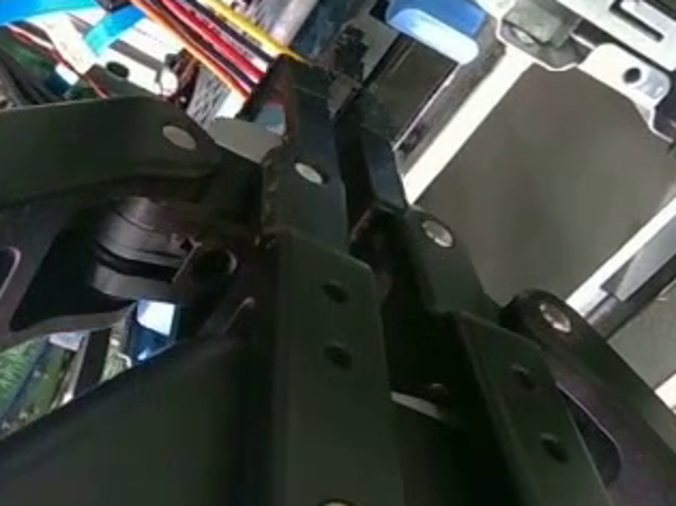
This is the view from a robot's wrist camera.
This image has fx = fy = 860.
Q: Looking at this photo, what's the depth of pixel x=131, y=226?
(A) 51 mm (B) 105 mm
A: (B) 105 mm
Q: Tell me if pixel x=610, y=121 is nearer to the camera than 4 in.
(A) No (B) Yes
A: (A) No
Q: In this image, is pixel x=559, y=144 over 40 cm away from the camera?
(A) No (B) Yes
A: (A) No
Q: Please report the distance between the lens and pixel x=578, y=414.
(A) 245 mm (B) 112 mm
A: (B) 112 mm
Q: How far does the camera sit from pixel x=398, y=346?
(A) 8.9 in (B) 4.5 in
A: (B) 4.5 in
